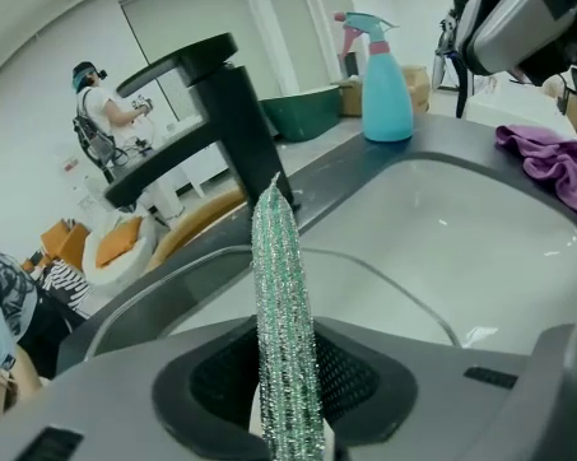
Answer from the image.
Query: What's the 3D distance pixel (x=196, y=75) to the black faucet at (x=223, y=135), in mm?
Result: 50 millimeters or so.
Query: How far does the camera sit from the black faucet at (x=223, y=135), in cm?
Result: Estimated at 13.8 centimeters.
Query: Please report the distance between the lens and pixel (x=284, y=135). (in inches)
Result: Its depth is about 95.5 inches.
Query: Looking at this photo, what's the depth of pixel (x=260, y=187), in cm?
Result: About 17.9 centimeters from the camera.
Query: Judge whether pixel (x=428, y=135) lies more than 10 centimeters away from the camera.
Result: Yep.
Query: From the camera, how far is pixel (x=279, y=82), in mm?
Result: Its depth is about 2355 millimeters.
